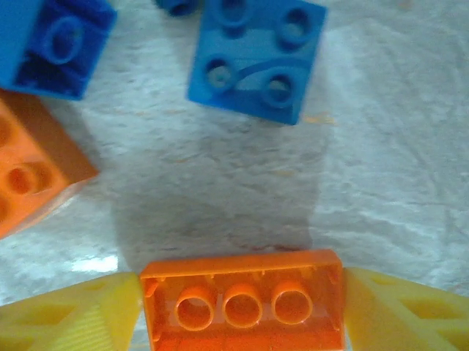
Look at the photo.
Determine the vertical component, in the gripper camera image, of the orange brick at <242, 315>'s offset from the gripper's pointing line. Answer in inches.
0.3 in down
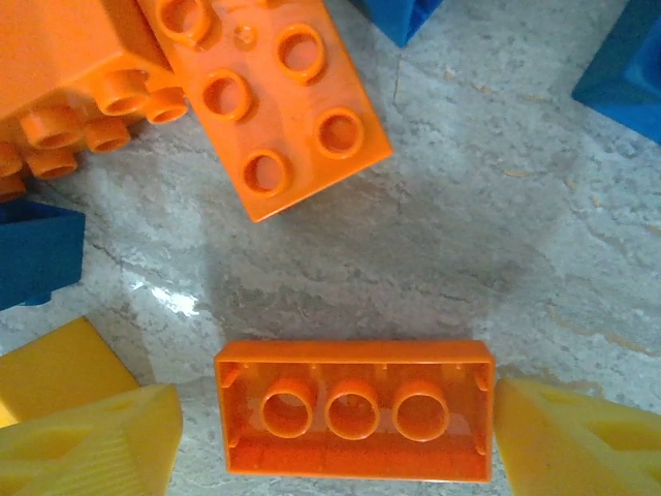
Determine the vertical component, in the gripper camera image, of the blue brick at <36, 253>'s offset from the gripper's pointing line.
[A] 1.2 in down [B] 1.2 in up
B
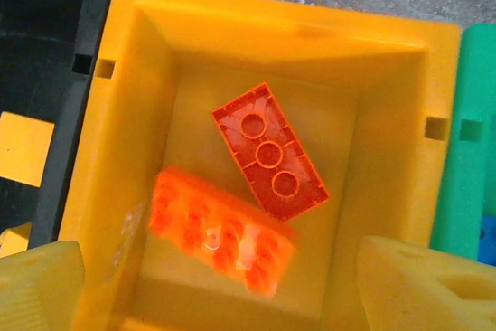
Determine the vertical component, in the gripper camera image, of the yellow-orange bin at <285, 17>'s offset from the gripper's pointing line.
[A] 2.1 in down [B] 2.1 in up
B
